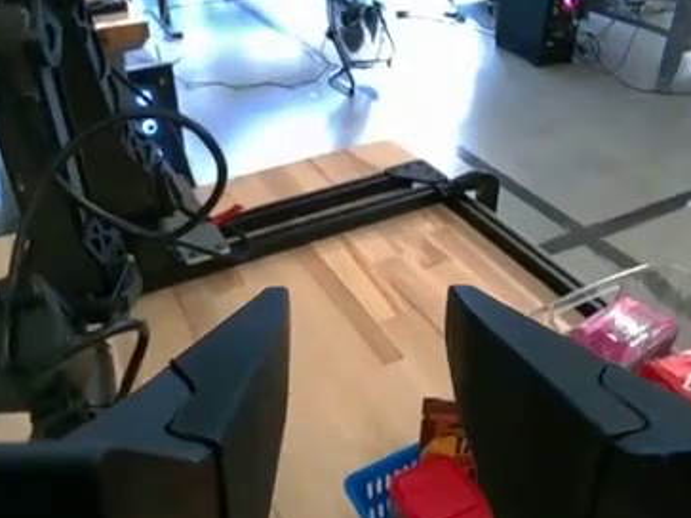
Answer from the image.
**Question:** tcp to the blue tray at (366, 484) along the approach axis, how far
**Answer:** 22.3 cm

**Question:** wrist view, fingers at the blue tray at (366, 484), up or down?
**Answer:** down

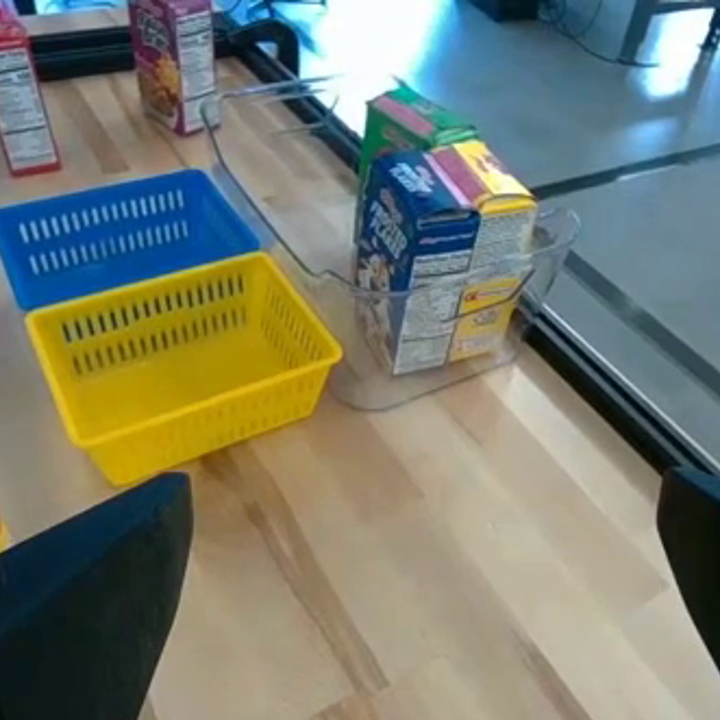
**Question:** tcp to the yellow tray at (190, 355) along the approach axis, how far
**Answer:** 35.0 cm

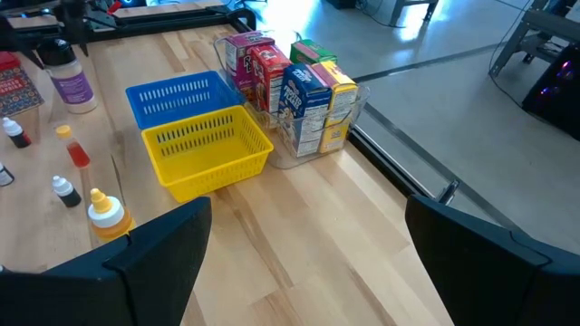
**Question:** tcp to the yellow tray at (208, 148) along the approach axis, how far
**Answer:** 35.0 cm

